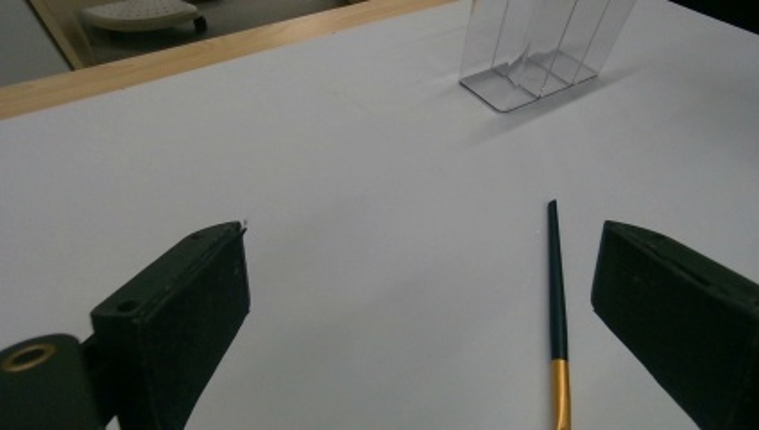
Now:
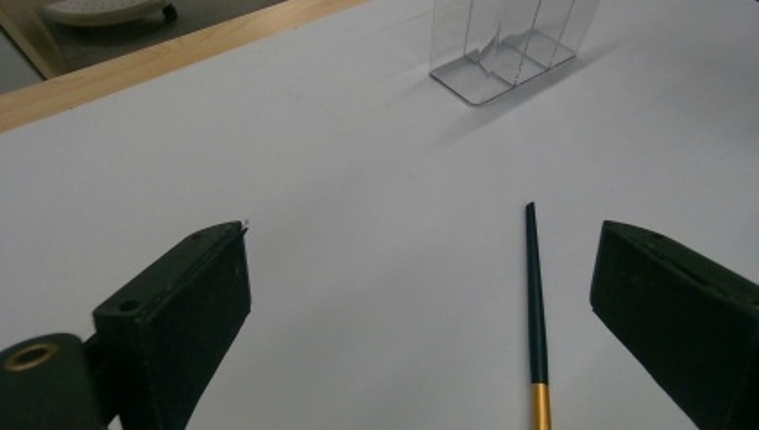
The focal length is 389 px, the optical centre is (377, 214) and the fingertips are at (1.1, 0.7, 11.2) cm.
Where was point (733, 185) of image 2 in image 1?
[743, 198]
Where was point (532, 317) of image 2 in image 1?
[553, 310]
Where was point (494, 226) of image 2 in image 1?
[518, 220]
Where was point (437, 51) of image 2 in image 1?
[467, 62]
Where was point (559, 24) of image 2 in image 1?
[583, 47]
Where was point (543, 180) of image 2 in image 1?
[564, 181]
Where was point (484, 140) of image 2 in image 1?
[509, 144]
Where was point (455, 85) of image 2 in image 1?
[483, 93]
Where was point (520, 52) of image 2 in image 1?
[545, 69]
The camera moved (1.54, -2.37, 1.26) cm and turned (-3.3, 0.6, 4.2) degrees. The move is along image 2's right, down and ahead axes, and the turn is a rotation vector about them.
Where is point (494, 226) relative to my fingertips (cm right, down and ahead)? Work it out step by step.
Match in image 1: (518, 220)
Lens distortion: small
Without the rotation = (518, 220) rotated by (3.3, -0.6, -4.2) degrees = (513, 187)
Shift in y = 187 − 226 = -39 px
Pixels from centre = 187 − 214 = -27 px
Depth = (focal length × move down − pixels from centre × move ahead) ÷ shift = (389 × (-2.37) − (-27) × 1.26) ÷ (-39) = (-921.93 − (-34.02)) ÷ (-39) = -887.91 ÷ (-39) = 22.8 cm
Right of the camera = (x − centre x) × depth ÷ focal length = (494 − 377) × 22.8 ÷ 389 = 6.9 cm
Down from the camera = (y − centre y) × depth ÷ focal length = (226 − 214) × 22.8 ÷ 389 = 0.7 cm
From the fingertips = (right, down, depth) − fingertips = (6.9, 0.7, 22.8) − (1.1, 0.7, 11.2) = (5.8, 0.0, 11.6) cm
If I closed now, would that point be between the fingertips? no
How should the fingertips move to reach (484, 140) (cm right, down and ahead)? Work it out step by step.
Match in image 1: (509, 144)
Lens distortion: small
Without the rotation = (509, 144) rotated by (3.3, -0.6, -4.2) degrees = (500, 111)
Shift in y = 111 − 140 = -29 px
Pixels from centre = 111 − 214 = -103 px
Depth = (focal length × move down − pixels from centre × move ahead) ÷ shift = (389 × (-2.37) − (-103) × 1.26) ÷ (-29) = (-921.93 − (-129.78)) ÷ (-29) = -792.15 ÷ (-29) = 27.3 cm
Right of the camera = (x − centre x) × depth ÷ focal length = (484 − 377) × 27.3 ÷ 389 = 7.5 cm
Down from the camera = (y − centre y) × depth ÷ focal length = (140 − 214) × 27.3 ÷ 389 = -5.2 cm
From the fingertips = (right, down, depth) − fingertips = (7.5, -5.2, 27.3) − (1.1, 0.7, 11.2) = (6.4, -5.9, 16.1) cm
If I closed now, would that point be between the fingertips? no
